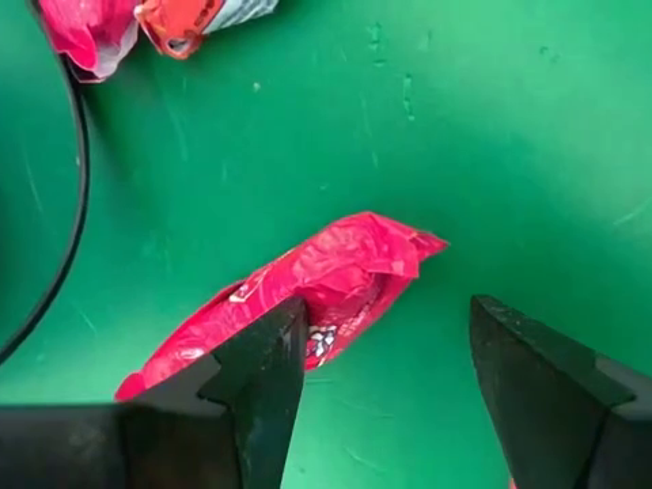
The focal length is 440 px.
Question: In this picture, how far from the camera is the spot at pixel (400, 463)?
(A) 3 inches (B) 5 inches
Answer: B

Question: Which is further into the scene, the spot at pixel (644, 276) or the spot at pixel (37, 40)?
(A) the spot at pixel (37, 40) (B) the spot at pixel (644, 276)
Answer: A

Question: Give me the depth of the spot at pixel (21, 76).
(A) 10 inches (B) 6 inches (C) 2 inches (D) 3 inches
Answer: B

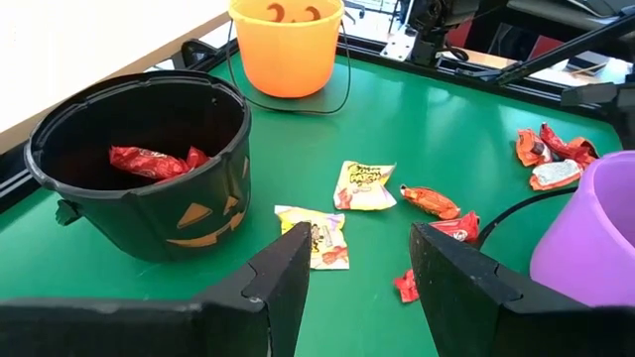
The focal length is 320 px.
Question: In this picture, how far from the camera is the spot at pixel (464, 127)?
(A) 33 inches (B) 20 inches
Answer: B

Question: Which is further into the scene, the spot at pixel (144, 30) or the spot at pixel (360, 171)?
(A) the spot at pixel (360, 171) (B) the spot at pixel (144, 30)
Answer: B

Question: Give me the depth of the spot at pixel (87, 293).
(A) 107 inches (B) 12 inches (C) 52 inches (D) 25 inches
Answer: B

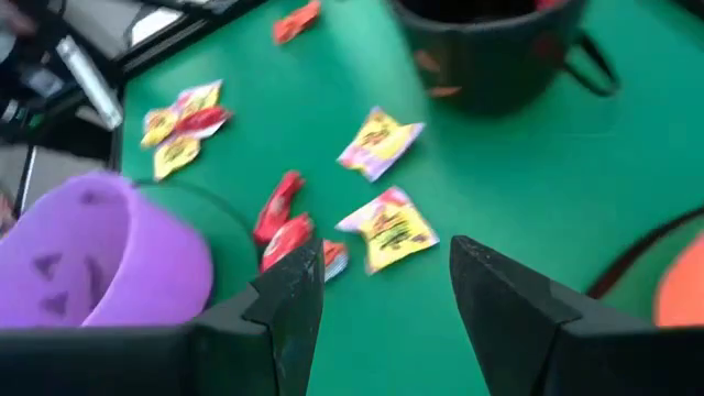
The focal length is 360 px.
Question: In this picture, how far from the camera is the spot at pixel (394, 43)?
(A) 19 inches (B) 13 inches
Answer: A

Question: Which is further into the scene, the spot at pixel (679, 233) or the spot at pixel (224, 284)?
(A) the spot at pixel (224, 284) (B) the spot at pixel (679, 233)
Answer: A

Question: Give me the depth of the spot at pixel (370, 34).
(A) 73 inches (B) 38 inches (C) 140 inches (D) 20 inches
Answer: D

